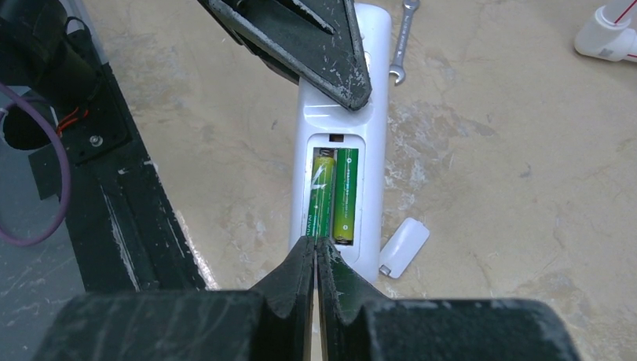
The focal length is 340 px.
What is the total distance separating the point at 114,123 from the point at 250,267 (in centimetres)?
24.2

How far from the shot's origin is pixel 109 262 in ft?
1.137

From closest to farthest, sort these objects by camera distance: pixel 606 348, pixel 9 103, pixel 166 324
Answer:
pixel 166 324
pixel 606 348
pixel 9 103

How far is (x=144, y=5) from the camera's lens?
475 mm

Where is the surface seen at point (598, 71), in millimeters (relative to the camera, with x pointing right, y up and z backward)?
(317, 124, -382)

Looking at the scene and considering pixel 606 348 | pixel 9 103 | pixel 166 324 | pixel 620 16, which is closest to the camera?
pixel 166 324

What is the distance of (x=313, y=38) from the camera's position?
156 mm

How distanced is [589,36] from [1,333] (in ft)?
2.221

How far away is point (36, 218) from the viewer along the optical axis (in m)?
0.371

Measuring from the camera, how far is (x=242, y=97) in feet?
1.333

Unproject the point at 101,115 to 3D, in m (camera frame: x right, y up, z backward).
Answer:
(-0.260, 0.078, -0.407)

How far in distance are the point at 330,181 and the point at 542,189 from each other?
28.3 centimetres

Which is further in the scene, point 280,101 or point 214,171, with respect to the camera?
point 280,101

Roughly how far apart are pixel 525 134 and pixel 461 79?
3.64 inches

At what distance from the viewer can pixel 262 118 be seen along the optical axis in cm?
39.4

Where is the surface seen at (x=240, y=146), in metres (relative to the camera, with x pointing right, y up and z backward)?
(-0.087, 0.038, -0.383)

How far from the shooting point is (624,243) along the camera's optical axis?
1.029ft

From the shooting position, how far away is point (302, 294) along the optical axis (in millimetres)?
82

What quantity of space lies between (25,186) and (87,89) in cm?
13.1

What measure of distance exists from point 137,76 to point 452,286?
438mm

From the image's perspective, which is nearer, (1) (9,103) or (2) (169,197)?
(2) (169,197)

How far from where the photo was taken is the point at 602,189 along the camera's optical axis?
1.094 feet

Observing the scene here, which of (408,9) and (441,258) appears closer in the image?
(441,258)
